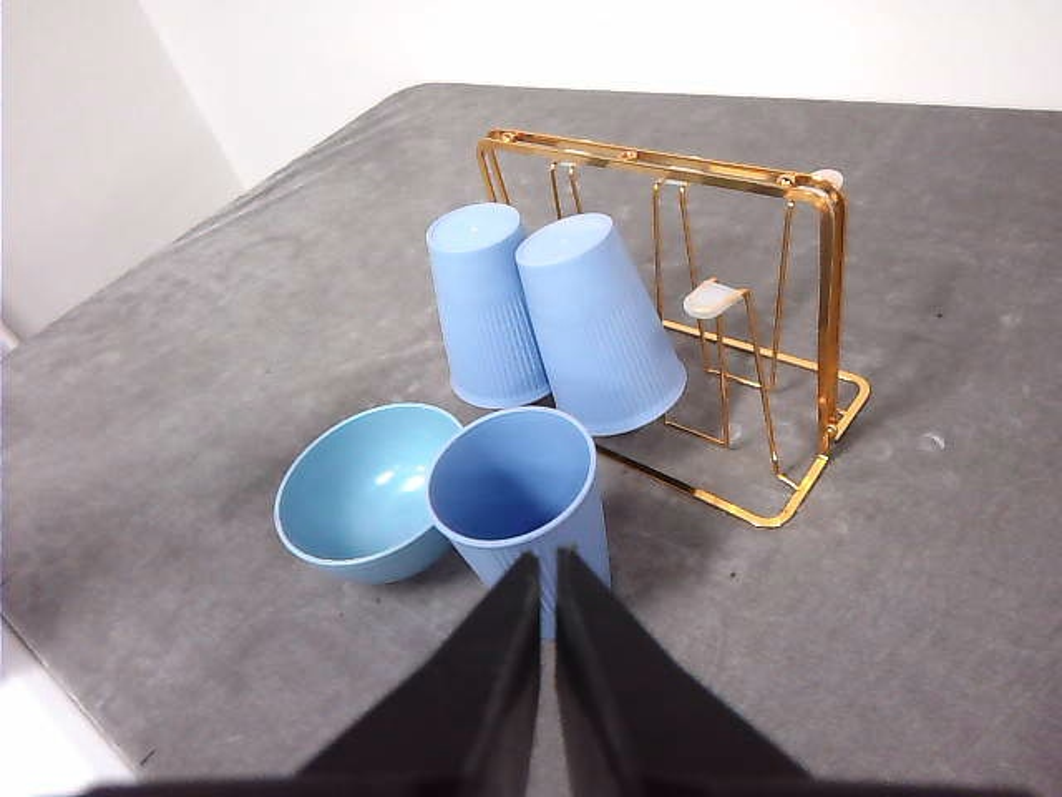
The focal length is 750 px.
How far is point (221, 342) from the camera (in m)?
0.702
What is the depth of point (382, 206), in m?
0.820
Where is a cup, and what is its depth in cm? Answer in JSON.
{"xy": [515, 482], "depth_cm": 37.6}
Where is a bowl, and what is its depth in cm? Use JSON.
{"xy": [352, 513], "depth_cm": 48.0}
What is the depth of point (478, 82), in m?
1.012
